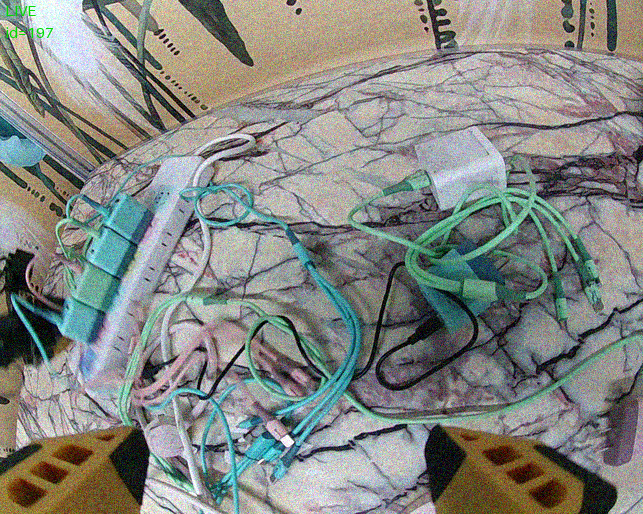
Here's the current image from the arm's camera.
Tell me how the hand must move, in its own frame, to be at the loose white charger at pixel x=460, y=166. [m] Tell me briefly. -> 0.112 m right, 0.050 m up and 0.148 m forward to get there.
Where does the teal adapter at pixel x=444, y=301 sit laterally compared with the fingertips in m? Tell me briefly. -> Best guess: 0.090 m right.
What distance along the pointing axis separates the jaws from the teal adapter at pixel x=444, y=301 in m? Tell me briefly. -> 0.095 m more.
